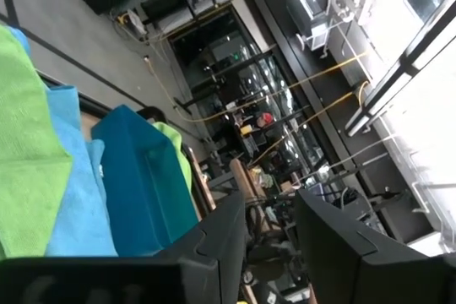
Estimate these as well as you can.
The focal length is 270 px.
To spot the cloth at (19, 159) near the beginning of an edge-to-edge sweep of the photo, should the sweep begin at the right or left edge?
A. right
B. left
B.
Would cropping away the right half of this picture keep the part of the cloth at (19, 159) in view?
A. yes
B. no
A.
